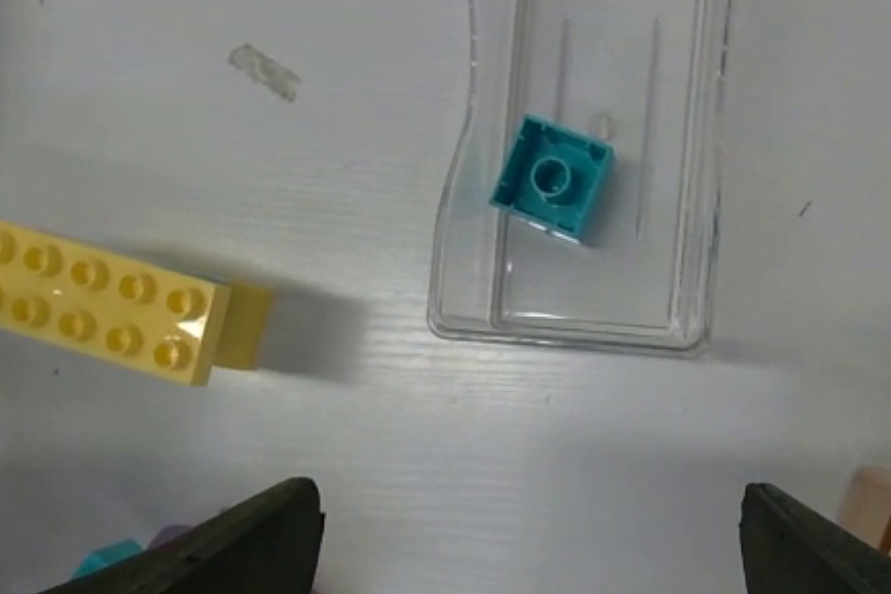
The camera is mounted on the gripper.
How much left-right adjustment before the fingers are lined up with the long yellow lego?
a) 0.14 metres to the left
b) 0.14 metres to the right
a
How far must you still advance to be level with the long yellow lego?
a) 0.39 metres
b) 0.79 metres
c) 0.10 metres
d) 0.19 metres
c
